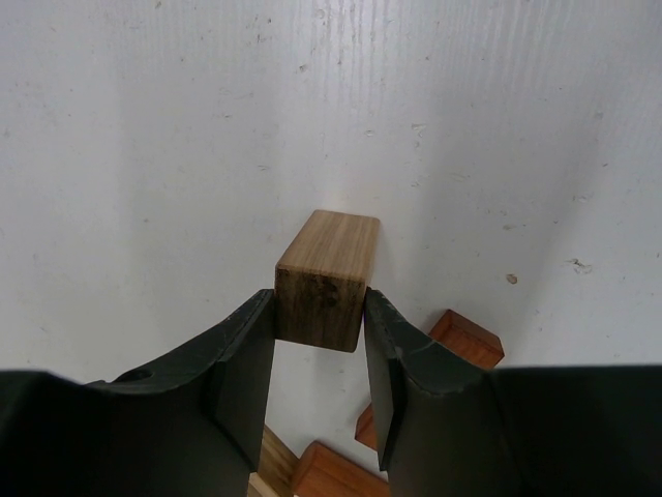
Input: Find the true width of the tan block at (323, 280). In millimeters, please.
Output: Best guess: 30 mm.
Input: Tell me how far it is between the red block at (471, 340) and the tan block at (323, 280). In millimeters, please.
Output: 87 mm or so.
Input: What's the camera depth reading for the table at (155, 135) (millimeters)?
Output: That's 184 mm.
